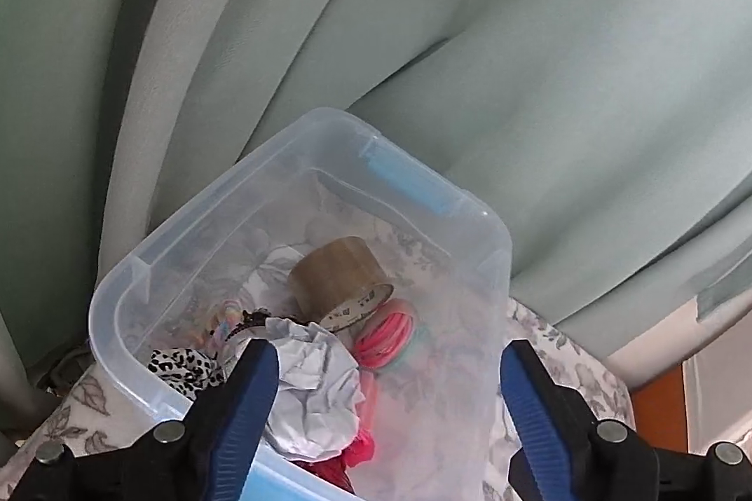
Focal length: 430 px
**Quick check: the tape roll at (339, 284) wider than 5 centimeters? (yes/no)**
yes

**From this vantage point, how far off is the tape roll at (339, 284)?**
331 millimeters

